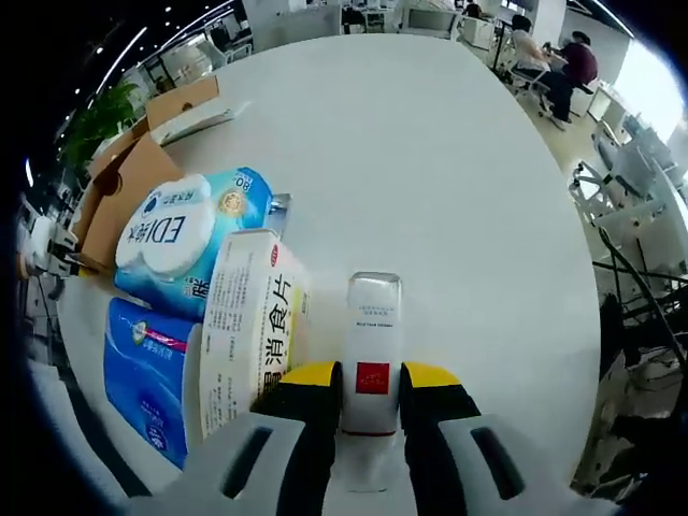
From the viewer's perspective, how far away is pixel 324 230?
0.541ft

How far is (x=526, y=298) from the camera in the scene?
0.427ft

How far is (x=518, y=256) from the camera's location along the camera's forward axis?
0.14 metres

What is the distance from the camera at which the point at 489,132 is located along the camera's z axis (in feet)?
0.65

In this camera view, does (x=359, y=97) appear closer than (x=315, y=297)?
No

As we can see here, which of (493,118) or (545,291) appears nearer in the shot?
(545,291)

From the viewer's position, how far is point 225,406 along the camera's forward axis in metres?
0.06

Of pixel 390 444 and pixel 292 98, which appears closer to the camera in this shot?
pixel 390 444

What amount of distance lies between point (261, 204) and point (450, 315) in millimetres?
144

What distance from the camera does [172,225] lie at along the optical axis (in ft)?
0.33

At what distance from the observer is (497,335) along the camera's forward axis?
124mm

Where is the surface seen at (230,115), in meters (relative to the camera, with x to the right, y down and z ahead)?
(-0.208, -0.243, 0.269)

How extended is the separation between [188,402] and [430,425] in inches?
4.16

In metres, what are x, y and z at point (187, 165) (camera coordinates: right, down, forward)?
(-0.245, -0.142, 0.235)

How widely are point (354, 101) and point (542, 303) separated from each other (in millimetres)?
299

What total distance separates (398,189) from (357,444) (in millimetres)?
176

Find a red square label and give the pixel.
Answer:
(373, 378)

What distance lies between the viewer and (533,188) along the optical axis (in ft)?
0.54
